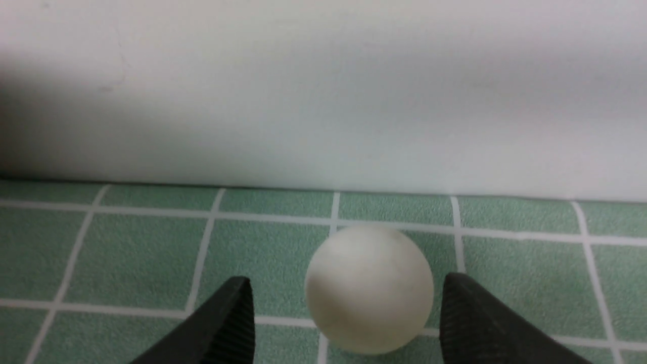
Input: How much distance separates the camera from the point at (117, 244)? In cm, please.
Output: 18.0 cm
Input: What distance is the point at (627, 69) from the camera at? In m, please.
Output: 0.136 m
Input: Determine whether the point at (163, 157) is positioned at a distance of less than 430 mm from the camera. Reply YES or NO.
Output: YES
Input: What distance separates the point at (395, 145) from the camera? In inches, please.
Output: 6.8 in
